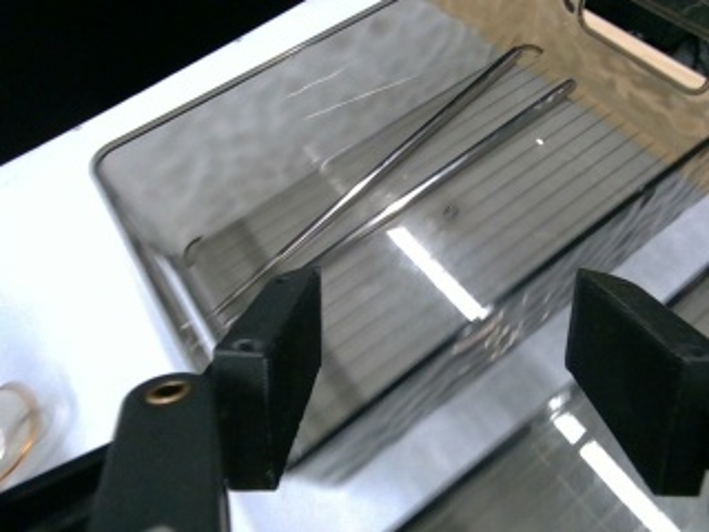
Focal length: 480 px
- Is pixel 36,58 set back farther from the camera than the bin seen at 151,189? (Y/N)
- Y
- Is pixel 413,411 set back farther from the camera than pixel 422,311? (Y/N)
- N
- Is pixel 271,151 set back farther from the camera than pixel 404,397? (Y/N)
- Y
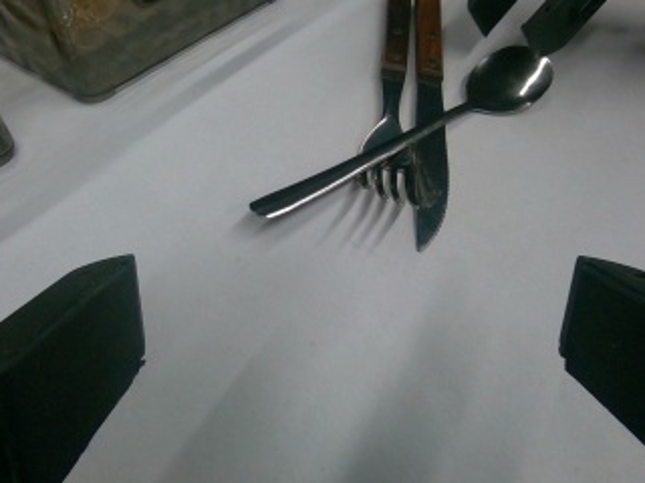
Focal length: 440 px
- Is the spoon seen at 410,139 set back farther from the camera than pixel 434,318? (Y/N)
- Y
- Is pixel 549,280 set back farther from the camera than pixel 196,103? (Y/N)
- N
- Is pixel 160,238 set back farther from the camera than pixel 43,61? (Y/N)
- N
